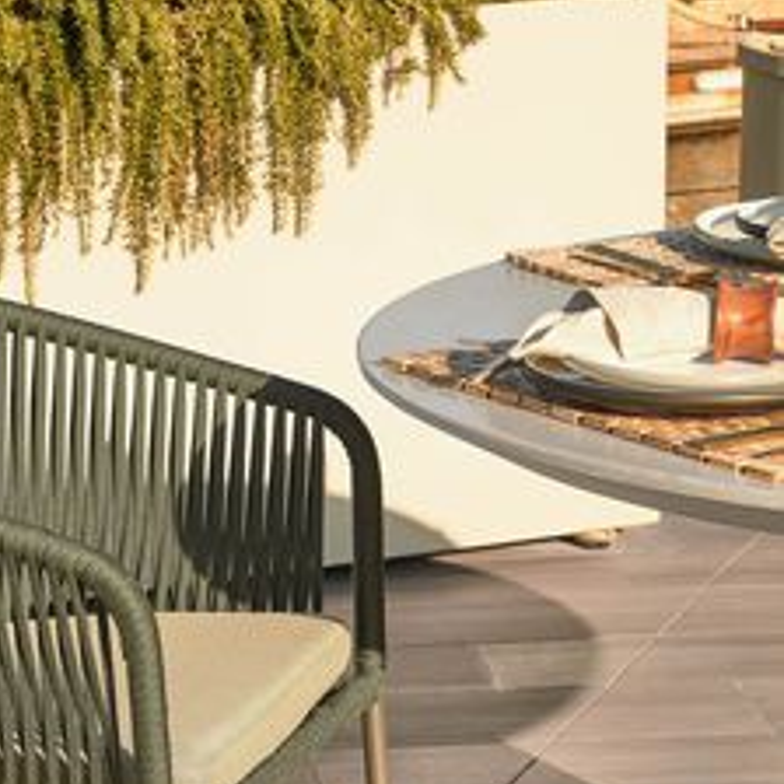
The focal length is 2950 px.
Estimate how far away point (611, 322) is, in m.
2.328
